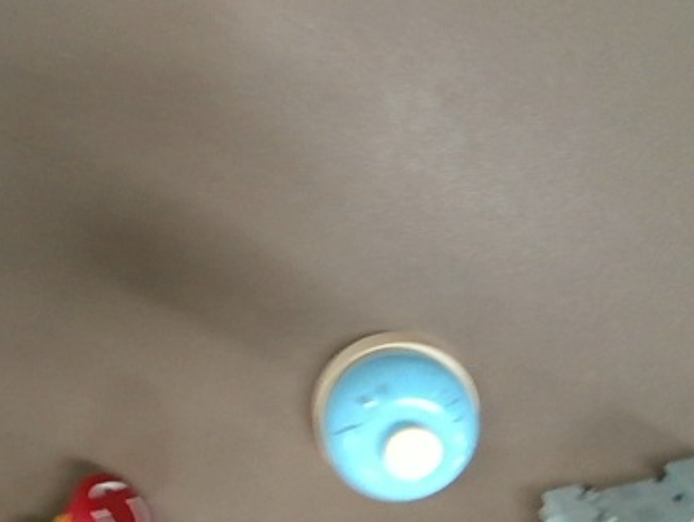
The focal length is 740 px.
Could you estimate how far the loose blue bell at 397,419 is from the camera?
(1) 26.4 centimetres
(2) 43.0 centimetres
(1) 26.4 centimetres
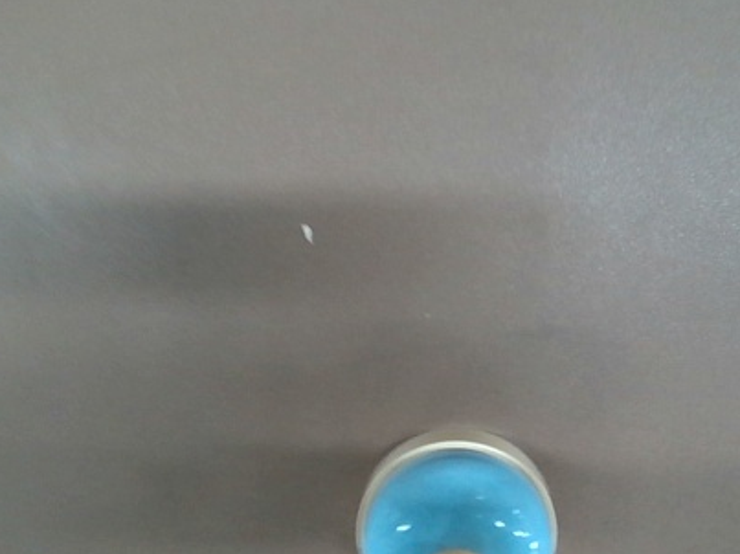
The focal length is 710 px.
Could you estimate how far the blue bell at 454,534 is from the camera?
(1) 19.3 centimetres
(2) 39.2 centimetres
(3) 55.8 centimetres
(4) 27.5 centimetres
(1) 19.3 centimetres
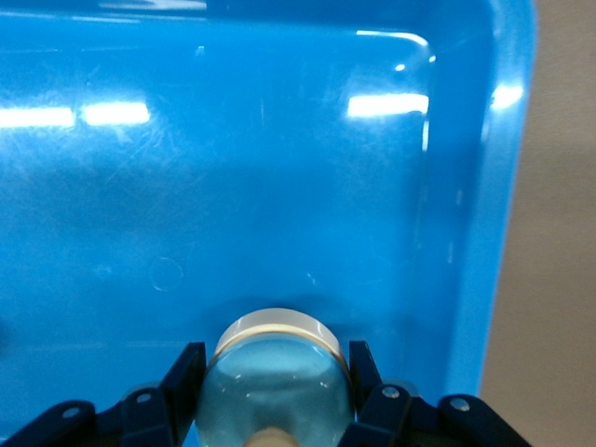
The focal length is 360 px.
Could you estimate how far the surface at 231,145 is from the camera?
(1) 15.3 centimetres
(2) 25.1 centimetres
(1) 15.3 centimetres
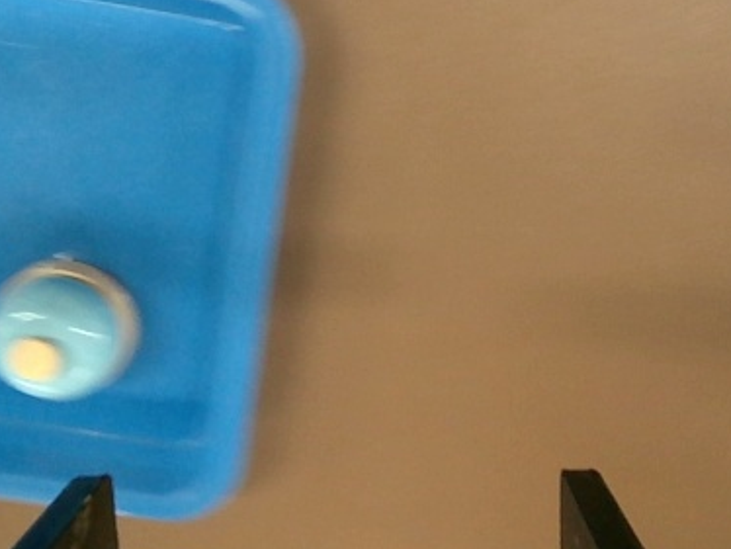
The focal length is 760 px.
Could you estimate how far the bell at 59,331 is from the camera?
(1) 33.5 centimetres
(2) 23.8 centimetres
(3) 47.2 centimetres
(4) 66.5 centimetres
(1) 33.5 centimetres
